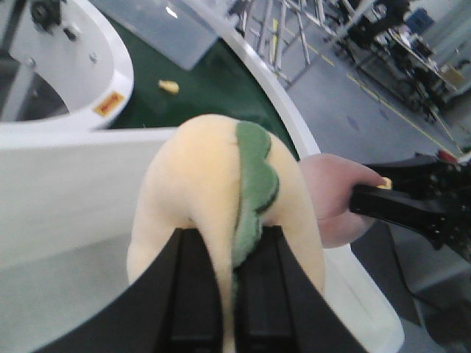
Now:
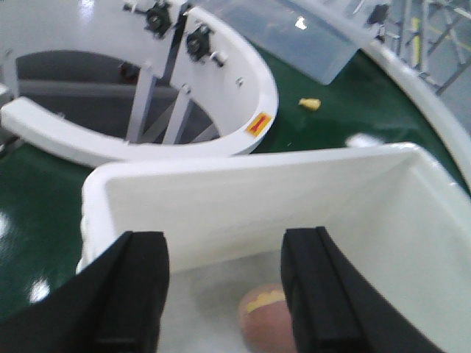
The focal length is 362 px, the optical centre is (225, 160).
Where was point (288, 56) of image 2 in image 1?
[150, 37]
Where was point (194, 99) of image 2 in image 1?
[40, 74]
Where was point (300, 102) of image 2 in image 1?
[159, 84]
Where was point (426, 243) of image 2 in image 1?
hidden
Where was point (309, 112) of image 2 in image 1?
[168, 95]
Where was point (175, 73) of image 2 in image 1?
[17, 42]
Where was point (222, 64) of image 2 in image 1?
[74, 37]
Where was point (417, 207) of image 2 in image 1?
hidden
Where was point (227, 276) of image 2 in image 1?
[61, 264]
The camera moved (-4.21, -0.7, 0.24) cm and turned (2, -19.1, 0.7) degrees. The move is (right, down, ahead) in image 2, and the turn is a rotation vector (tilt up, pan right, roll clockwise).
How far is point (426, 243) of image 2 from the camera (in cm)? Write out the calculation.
Same point in image 1: hidden, so can't triangulate
Depth ≈ 42.0 cm
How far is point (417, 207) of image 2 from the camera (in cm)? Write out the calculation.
Same point in image 1: hidden, so can't triangulate
Depth ≈ 42.6 cm
